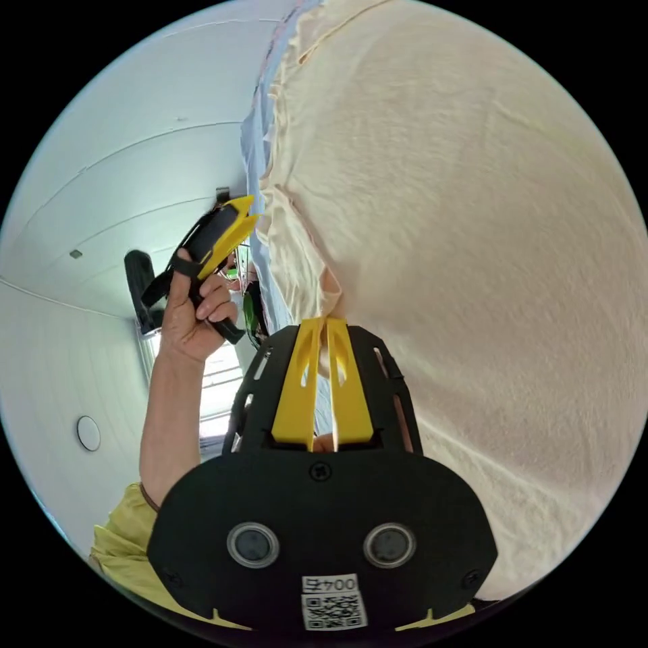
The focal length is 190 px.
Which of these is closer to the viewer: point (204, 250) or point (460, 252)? Comparing point (204, 250) with point (460, 252), the nearer to the camera is point (460, 252).
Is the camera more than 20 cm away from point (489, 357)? nope
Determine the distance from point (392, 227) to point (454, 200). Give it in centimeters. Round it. The segment joining point (392, 227) and point (454, 200) has a length of 5 cm.
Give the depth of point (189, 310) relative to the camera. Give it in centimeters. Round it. From the viewpoint of this photo, point (189, 310) is 18 cm away.
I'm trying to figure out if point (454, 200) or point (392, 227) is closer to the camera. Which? Of point (454, 200) and point (392, 227), the camera is closer to point (454, 200).
